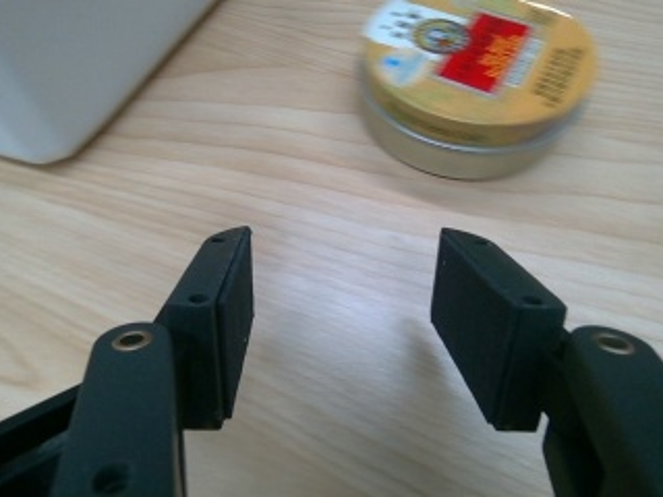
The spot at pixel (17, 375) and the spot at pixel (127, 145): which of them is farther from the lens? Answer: the spot at pixel (127, 145)
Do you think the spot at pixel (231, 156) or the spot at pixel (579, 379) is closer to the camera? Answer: the spot at pixel (579, 379)
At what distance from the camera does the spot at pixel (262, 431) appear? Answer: 4.2 inches
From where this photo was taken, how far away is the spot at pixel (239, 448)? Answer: 4.1 inches
